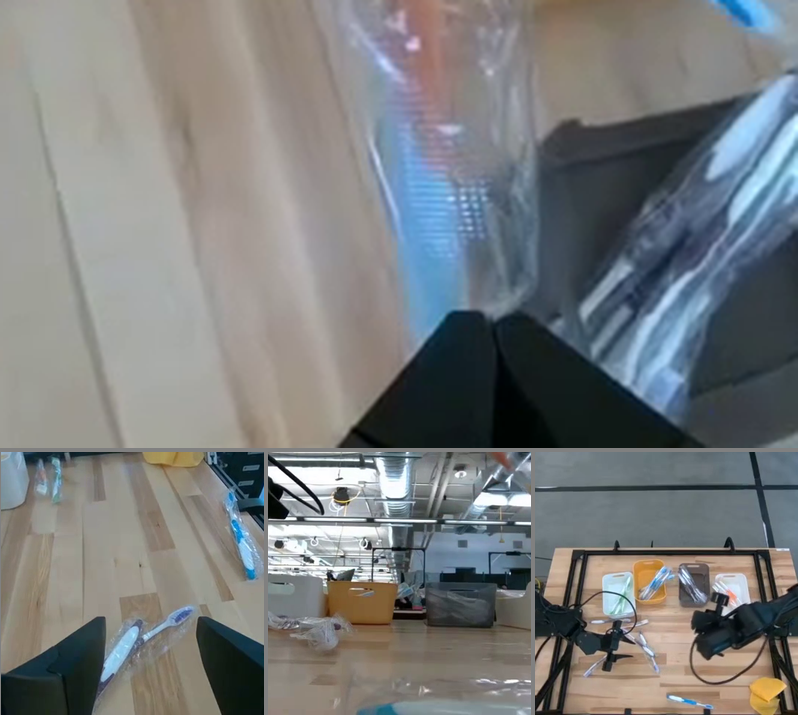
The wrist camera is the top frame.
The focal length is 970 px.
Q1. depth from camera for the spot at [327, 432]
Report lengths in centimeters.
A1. Approximately 39.3 centimeters

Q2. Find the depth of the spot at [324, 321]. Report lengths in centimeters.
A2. Approximately 39.9 centimeters

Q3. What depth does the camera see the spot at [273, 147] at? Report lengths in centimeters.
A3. Approximately 40.4 centimeters

